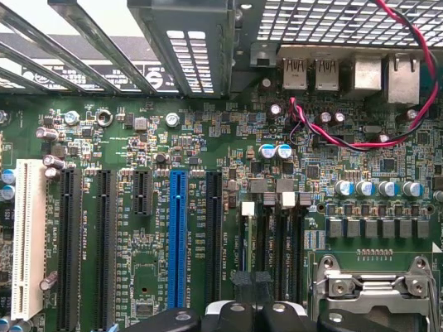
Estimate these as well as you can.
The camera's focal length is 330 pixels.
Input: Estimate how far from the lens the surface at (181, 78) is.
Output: 15.2 cm.
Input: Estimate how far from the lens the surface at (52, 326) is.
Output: 19.4 cm.
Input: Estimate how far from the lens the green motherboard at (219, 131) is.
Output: 19.4 cm.
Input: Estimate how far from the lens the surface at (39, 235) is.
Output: 19.0 cm.
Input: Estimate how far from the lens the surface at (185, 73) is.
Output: 14.4 cm.
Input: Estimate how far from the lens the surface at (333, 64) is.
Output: 17.7 cm.
